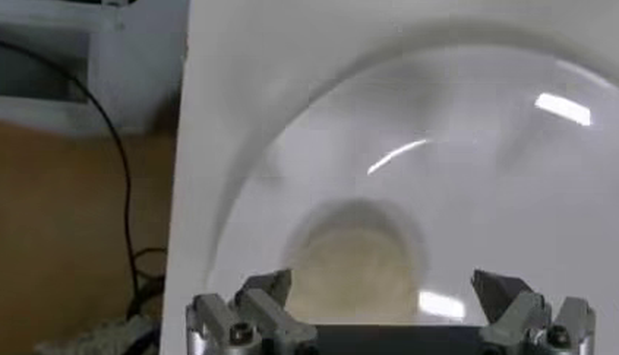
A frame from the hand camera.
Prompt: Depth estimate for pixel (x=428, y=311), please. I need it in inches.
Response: Depth: 11.8 in.

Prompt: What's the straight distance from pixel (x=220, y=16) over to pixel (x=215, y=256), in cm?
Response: My estimate is 15.1 cm.

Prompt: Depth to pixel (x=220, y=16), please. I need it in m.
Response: It's 0.312 m away.

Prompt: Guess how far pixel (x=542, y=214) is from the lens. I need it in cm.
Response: 29.2 cm, roughly.

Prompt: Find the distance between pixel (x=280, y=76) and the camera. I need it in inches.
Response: About 12.2 in from the camera.

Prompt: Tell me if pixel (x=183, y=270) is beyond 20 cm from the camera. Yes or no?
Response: yes

